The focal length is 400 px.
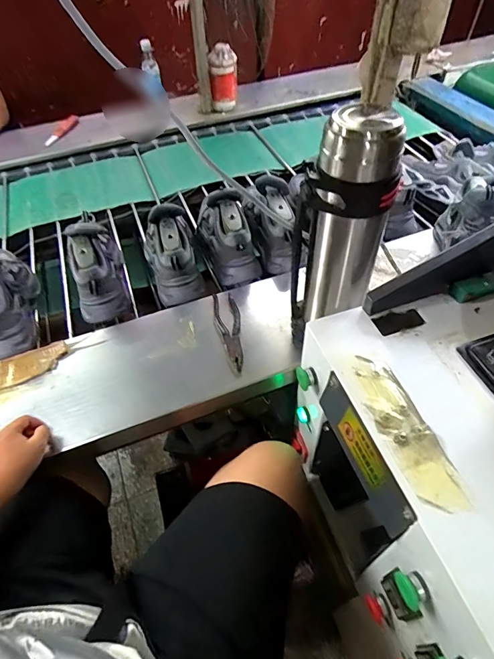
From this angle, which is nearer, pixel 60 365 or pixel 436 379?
pixel 436 379

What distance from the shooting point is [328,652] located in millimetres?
1073

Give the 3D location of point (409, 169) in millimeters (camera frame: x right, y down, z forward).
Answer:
(479, -471, 1192)

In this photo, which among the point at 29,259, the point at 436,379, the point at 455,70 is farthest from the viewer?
the point at 455,70

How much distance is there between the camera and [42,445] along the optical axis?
0.631 m

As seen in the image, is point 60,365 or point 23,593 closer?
point 23,593

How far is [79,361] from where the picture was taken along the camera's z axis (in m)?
0.782

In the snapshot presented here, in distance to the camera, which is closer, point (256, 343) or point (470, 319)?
point (470, 319)

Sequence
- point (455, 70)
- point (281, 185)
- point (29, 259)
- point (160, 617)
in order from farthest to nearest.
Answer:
point (455, 70) → point (29, 259) → point (281, 185) → point (160, 617)

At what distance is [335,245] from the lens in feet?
2.008

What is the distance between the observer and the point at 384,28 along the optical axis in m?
0.552

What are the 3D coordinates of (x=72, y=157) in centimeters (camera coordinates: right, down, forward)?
(-59.0, -58.1, 136.7)

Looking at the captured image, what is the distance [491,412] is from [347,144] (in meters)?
0.386

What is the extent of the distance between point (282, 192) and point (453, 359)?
564 millimetres

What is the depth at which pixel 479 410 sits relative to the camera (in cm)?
52.0

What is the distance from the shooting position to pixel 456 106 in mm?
1613

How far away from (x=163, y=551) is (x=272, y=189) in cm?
76.5

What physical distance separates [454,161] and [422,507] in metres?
1.041

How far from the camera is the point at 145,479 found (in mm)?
1393

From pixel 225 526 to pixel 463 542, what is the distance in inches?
13.07

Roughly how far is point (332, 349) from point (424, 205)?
0.784 m

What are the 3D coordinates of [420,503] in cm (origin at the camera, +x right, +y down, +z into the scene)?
(19.4, 19.4, 45.1)

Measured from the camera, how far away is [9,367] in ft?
2.516
